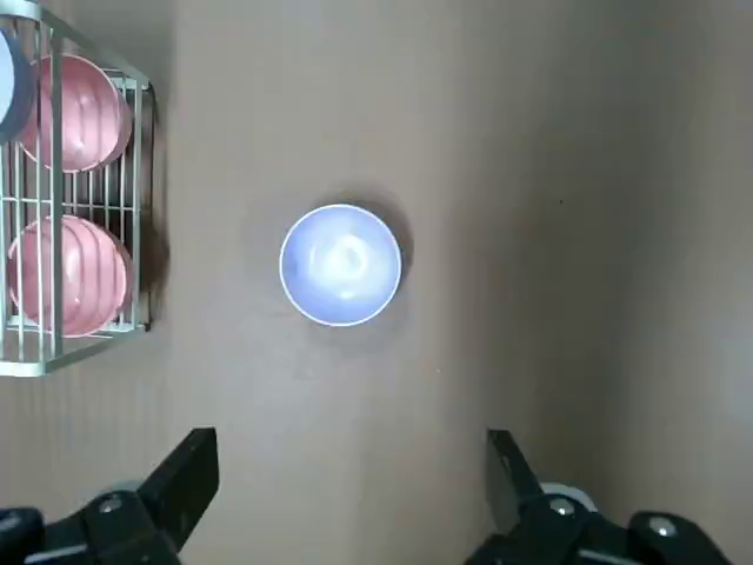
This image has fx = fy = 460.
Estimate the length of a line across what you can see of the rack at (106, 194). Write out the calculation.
True size ≈ 30.7 cm
Edges: (77, 31), (77, 360)
Apparent size = 360 − 31 = 329 px
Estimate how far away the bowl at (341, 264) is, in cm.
52.8
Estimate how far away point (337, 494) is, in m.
0.59
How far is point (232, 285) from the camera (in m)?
0.56
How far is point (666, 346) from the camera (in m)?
0.56
